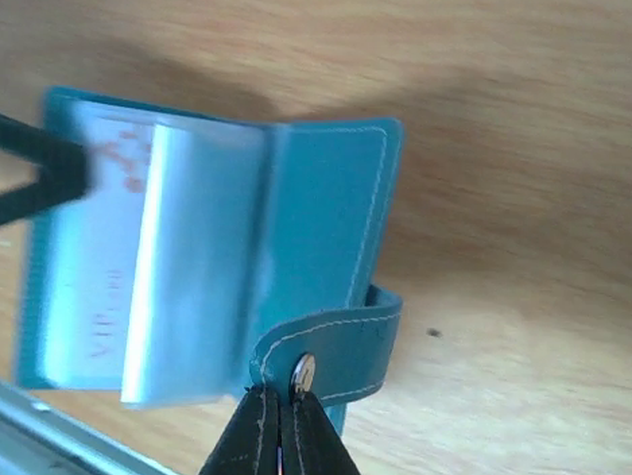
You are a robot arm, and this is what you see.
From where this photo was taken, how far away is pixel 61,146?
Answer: about 15.8 centimeters
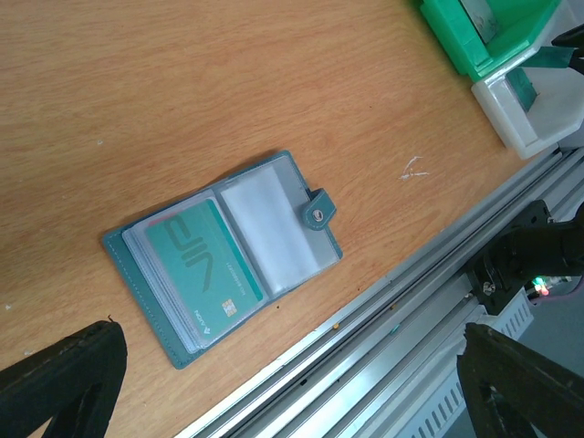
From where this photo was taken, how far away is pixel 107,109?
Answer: about 24.7 centimeters
